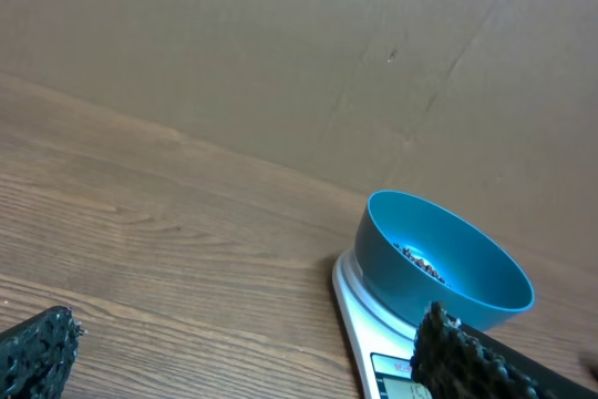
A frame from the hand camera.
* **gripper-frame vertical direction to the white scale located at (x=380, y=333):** down
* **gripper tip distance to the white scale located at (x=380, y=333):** 272 mm
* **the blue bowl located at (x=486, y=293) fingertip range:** 372 mm
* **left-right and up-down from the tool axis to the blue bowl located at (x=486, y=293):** 243 mm right; 177 mm down
